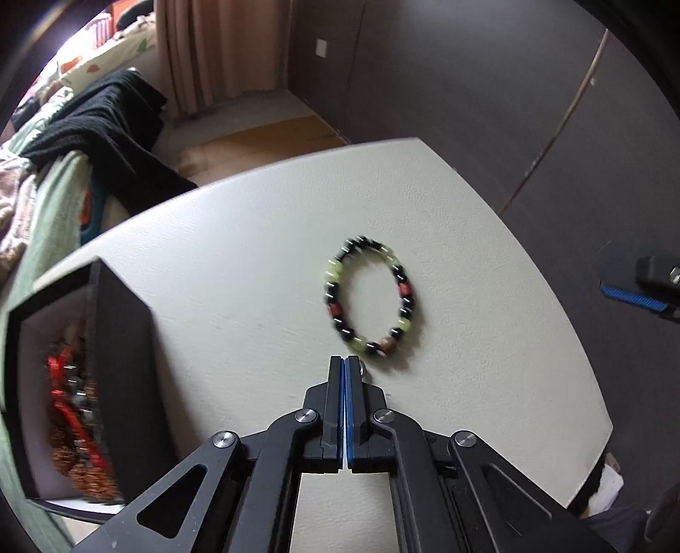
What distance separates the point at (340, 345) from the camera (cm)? Around 13.5 centimeters
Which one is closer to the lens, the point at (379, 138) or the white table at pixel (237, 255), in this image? The white table at pixel (237, 255)
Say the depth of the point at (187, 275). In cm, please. Around 14.1 centimeters
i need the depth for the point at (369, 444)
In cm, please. Around 6.6 centimeters
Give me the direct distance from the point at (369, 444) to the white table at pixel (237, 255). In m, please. Around 0.130 meters
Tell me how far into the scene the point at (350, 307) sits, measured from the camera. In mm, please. Around 145 millimeters
